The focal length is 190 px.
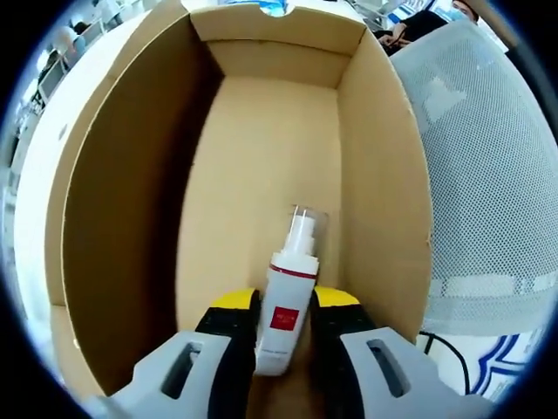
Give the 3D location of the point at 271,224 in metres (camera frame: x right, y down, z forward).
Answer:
(-0.010, 0.012, 0.131)

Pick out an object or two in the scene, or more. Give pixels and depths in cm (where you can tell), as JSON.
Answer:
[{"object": "small white bottle", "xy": [285, 316], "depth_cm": 9.3}, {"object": "shoe box", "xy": [122, 218]}]

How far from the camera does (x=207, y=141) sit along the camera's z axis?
13.7 cm

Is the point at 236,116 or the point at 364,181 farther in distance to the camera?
the point at 236,116

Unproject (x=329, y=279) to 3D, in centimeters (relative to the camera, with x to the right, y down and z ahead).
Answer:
(3.3, 5.4, 12.8)

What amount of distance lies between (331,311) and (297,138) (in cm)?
12.9

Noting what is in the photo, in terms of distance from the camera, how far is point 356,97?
124 millimetres

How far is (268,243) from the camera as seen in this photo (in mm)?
128

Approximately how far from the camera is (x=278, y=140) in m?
0.14

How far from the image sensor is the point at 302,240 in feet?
0.37

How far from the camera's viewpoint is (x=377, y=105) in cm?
9.3

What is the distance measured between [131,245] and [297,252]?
0.11 metres

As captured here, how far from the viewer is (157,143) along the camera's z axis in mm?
102

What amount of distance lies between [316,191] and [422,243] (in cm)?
9.2

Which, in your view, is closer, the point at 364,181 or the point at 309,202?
the point at 364,181

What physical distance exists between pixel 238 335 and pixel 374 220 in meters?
0.09

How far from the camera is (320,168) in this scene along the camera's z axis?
0.473 feet
